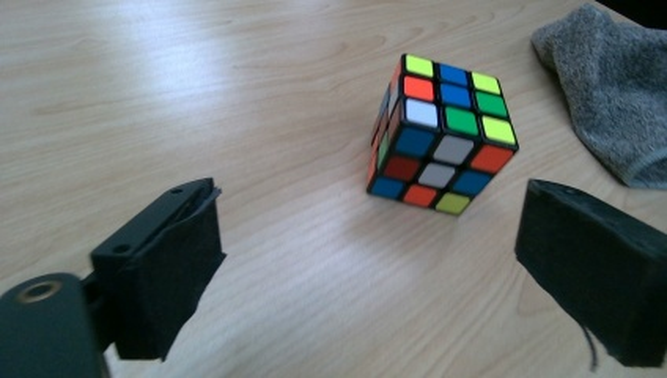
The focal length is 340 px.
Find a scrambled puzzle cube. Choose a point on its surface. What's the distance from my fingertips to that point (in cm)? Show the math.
Where the fingertips would meet: pixel (364, 208), depth ≈ 11.2 cm
Scrambled puzzle cube: pixel (445, 144), depth ≈ 15.3 cm
Ahead = object depth - fingertip depth = 15.3 - 11.2 = 4.1 cm
Right of the fingertips ≈ 4.1 cm
Down from the fingertips ≈ -2.6 cm
Straight-line distance = sqrt(ahead^2 + right^2 + down^2) = sqrt(4.1^2 + 4.1^2 + (-2.6)^2) = 6.4 cm
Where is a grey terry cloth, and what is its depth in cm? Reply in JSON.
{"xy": [604, 55], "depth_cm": 26.8}
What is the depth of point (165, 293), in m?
0.07
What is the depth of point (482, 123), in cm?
15.4
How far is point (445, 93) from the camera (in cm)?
16.4
